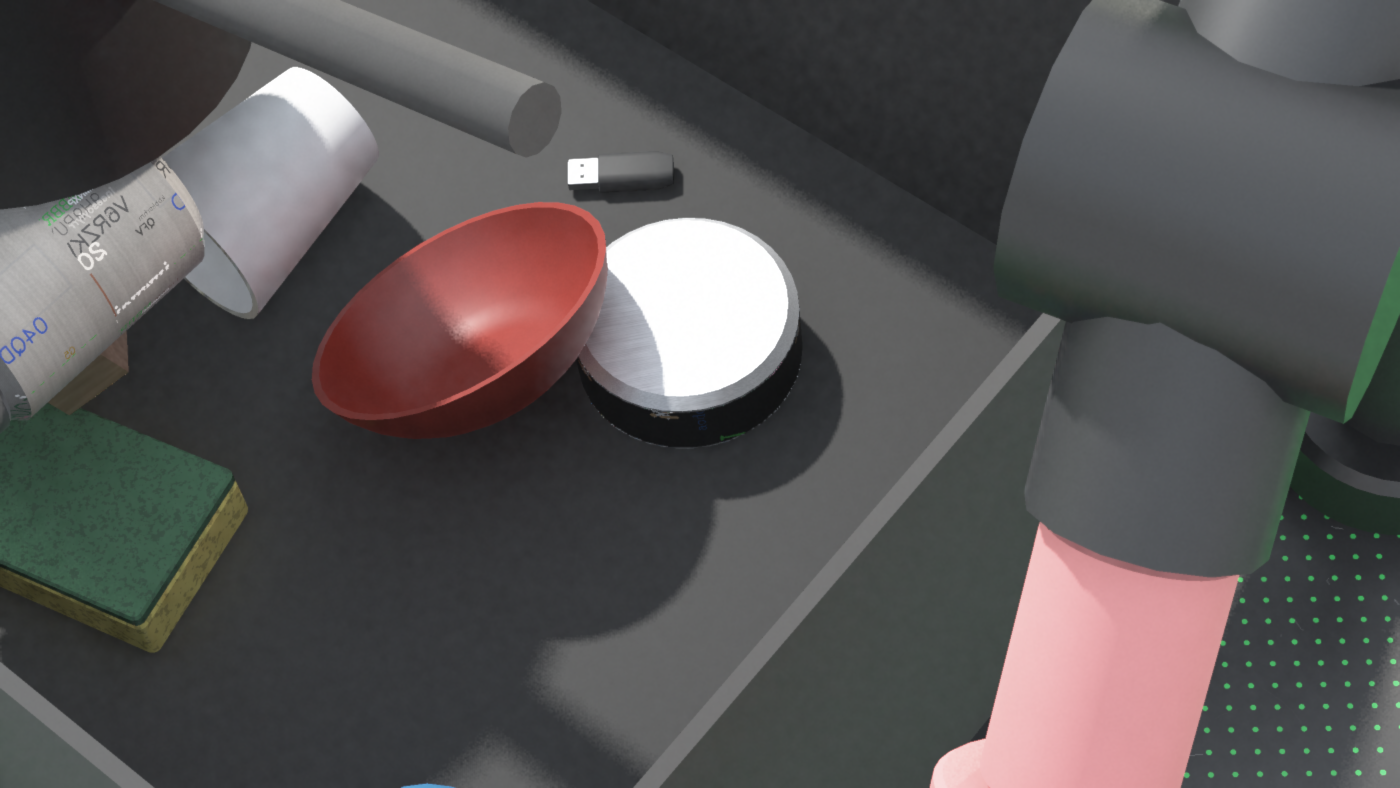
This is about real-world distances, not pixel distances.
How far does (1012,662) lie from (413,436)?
0.41 meters

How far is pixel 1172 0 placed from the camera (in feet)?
2.70

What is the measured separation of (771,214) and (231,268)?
0.696 ft

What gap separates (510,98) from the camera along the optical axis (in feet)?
2.38

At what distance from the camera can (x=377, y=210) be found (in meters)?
1.04

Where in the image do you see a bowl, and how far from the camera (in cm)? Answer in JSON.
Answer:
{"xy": [467, 324], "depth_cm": 99.1}

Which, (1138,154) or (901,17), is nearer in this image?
(1138,154)

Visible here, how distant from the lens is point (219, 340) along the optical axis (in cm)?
101.3

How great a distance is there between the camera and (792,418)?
975 millimetres

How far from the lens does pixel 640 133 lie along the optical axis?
3.444 feet

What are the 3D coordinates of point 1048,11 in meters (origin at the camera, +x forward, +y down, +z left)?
(0.873, -0.127, -0.116)

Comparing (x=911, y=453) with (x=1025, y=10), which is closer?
(x=1025, y=10)

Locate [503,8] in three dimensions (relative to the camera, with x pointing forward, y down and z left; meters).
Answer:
(1.089, -0.160, 0.082)

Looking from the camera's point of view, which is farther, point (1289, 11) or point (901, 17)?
point (901, 17)

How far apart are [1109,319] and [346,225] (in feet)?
1.88

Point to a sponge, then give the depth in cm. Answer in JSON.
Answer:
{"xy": [110, 522], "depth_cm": 94.1}

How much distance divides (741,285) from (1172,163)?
0.48 metres

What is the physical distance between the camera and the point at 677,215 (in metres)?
1.03

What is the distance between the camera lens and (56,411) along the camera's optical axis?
96.8cm
